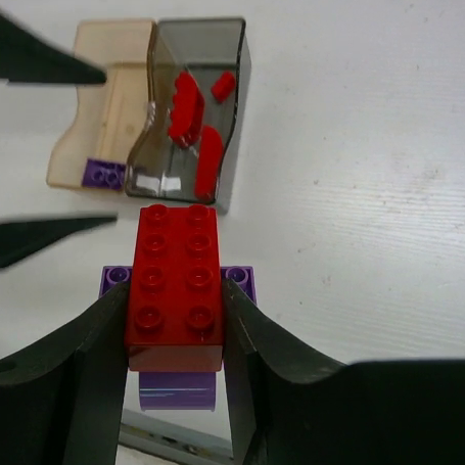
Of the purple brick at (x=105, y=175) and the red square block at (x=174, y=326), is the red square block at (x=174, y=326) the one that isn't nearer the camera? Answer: no
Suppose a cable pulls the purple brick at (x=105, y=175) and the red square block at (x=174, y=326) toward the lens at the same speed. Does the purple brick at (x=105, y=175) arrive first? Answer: no
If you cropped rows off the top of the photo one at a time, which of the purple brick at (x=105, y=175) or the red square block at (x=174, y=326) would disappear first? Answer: the purple brick
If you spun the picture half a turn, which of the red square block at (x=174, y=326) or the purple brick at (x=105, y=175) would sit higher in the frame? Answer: the red square block
